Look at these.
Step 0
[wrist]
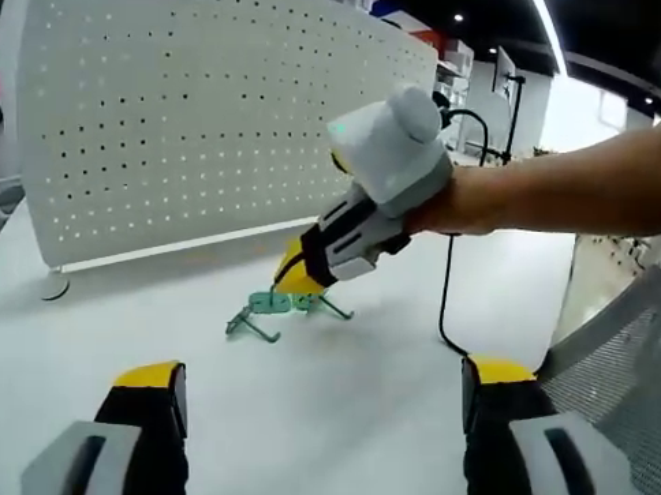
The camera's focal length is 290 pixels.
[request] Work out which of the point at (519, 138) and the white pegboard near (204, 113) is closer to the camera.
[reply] white pegboard near (204, 113)
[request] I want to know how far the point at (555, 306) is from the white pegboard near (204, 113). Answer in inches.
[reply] 23.2
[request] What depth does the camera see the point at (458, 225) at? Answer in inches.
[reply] 8.2
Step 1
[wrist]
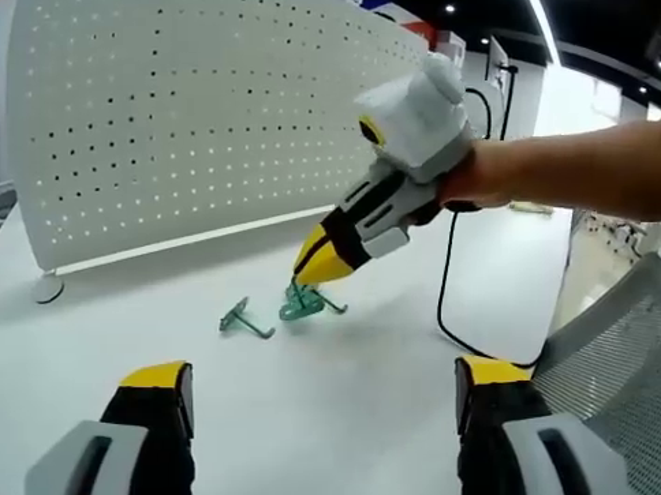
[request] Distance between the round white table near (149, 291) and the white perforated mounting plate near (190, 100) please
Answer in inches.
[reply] 9.0
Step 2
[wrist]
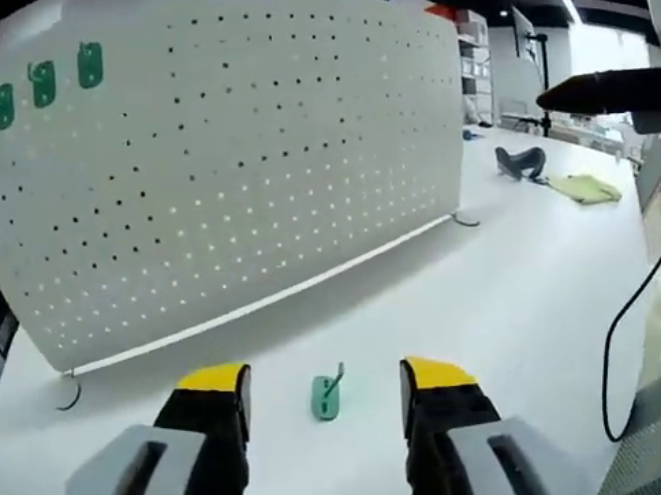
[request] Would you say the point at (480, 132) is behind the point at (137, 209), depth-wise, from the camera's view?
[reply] Yes
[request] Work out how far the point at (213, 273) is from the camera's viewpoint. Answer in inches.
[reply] 11.8
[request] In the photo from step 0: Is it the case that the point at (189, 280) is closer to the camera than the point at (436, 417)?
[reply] No
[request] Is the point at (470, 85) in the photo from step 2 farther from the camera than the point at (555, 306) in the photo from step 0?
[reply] Yes
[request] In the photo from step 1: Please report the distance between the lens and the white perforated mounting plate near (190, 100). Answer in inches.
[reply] 11.0
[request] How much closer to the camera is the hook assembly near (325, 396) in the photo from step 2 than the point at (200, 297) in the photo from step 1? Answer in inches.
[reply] 2.3
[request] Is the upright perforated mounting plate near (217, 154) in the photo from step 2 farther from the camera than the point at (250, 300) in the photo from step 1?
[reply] No
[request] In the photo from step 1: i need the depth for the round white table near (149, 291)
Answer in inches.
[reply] 10.9
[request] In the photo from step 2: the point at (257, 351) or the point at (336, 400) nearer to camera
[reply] point at (336, 400)
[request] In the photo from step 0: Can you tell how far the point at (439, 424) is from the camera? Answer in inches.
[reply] 7.8
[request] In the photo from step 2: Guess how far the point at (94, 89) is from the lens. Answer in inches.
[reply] 6.3
